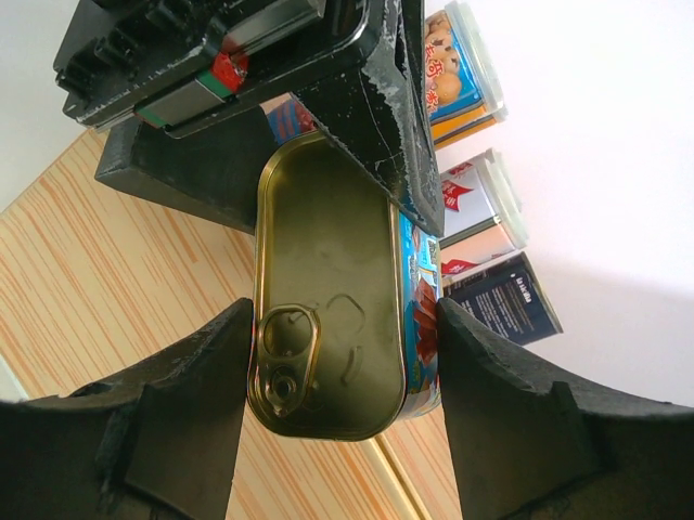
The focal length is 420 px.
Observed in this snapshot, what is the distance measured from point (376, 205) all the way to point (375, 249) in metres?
0.01

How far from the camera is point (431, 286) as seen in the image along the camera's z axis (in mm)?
138

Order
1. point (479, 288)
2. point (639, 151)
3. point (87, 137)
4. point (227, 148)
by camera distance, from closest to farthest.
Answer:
point (227, 148) → point (87, 137) → point (479, 288) → point (639, 151)

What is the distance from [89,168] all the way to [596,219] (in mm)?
596

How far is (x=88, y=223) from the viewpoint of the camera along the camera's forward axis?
0.28 meters

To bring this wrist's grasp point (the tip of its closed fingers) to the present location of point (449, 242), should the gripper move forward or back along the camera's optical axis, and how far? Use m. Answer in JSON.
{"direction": "forward", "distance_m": 0.127}

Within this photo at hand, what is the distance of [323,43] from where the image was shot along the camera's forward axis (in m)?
0.07

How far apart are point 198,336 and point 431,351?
0.222 feet

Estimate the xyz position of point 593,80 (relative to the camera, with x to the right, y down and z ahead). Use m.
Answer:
(0.307, -0.226, 0.529)

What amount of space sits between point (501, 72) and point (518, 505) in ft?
1.93

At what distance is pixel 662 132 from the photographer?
1.713 feet

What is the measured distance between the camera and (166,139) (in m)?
0.13

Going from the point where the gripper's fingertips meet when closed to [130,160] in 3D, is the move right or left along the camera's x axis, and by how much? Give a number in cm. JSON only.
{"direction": "left", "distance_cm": 6.0}

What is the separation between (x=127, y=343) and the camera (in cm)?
30.1

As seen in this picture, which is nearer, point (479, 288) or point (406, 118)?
point (406, 118)

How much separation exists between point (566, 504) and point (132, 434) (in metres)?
0.07

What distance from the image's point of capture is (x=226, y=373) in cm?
10.7

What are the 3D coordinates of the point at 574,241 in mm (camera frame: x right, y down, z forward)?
(320, -27, 602)

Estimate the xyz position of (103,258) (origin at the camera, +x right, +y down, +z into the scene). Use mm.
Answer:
(-166, -1, 283)

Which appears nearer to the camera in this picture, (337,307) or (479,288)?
(337,307)

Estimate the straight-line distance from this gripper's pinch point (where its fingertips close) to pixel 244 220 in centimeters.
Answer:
4.8

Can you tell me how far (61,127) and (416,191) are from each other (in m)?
0.57

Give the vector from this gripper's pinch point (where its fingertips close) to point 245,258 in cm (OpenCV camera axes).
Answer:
(-5.8, -1.8, 9.1)

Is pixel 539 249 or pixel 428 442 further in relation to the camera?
pixel 539 249

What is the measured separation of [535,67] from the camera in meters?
0.55

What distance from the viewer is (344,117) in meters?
0.09

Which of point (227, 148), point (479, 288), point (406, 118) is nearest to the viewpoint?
point (406, 118)
